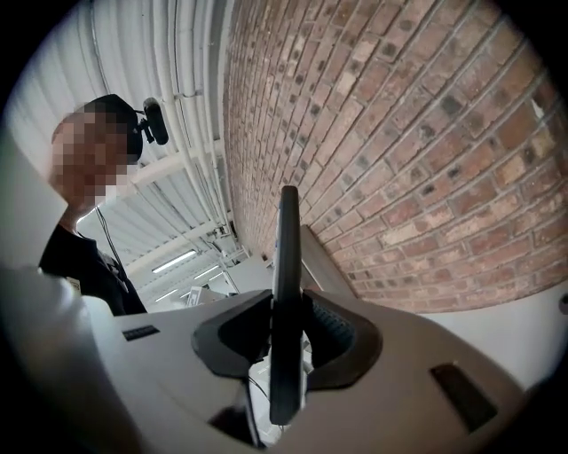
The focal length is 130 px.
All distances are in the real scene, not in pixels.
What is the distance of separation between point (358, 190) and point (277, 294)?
0.40 m

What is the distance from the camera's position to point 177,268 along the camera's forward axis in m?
3.37

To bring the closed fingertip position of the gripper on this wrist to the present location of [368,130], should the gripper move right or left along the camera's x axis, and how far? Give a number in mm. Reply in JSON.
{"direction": "right", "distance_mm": 217}

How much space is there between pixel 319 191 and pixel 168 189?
2142mm

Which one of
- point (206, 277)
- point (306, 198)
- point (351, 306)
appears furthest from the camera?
point (206, 277)

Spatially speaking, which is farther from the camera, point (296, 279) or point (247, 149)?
point (247, 149)

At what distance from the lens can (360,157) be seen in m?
0.33

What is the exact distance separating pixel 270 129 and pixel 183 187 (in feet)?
6.14

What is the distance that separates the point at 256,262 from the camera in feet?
5.61

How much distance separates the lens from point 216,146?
119.7 cm

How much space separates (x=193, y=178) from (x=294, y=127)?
1.36 meters

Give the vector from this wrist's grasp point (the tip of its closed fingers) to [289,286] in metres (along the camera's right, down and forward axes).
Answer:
(0.010, -0.004, -0.006)

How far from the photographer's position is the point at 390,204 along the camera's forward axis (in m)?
0.31

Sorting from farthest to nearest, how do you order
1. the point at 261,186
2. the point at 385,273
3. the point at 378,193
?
the point at 261,186 → the point at 385,273 → the point at 378,193

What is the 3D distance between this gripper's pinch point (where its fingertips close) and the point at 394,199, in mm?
374

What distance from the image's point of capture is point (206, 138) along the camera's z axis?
1041 mm

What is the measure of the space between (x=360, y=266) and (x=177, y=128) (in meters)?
1.55

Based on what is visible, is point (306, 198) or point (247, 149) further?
point (247, 149)

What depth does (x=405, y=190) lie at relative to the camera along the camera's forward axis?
10.48 inches

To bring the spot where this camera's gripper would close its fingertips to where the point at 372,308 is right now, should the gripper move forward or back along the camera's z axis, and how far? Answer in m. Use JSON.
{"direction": "back", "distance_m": 0.042}

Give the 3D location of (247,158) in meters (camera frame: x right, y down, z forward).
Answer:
(-0.296, -0.503, 0.925)

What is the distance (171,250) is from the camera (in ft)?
8.01

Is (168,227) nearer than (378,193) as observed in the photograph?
No

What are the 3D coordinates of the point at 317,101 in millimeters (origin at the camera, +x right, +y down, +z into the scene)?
(96, -389, 326)

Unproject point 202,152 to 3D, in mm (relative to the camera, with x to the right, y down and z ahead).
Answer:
(-819, -706, 1093)

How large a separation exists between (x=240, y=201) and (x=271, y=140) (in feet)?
3.78

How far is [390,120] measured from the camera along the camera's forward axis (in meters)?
0.21
